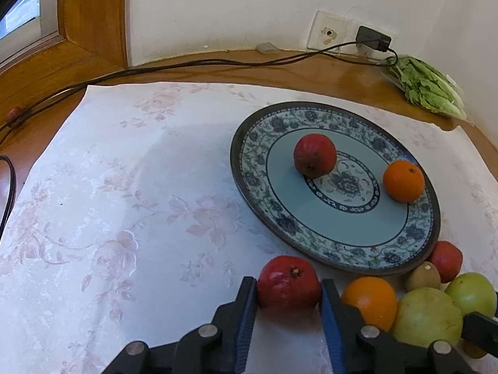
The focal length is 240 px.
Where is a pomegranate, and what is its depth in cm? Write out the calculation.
Location: (289, 285)
Edge pixels: (257, 287), (319, 279)
Size in the image = sqrt((319 - 257)**2 + (287 - 279)**2) = 63 px
True size ~ 2.9 cm
Depth = focal length * true size / size in the image = 240 * 2.9 / 63 = 11.0 cm
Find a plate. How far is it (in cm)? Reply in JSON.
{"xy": [256, 193], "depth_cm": 15.1}
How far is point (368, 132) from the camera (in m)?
0.227
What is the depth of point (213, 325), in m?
0.080
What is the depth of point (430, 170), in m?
0.245
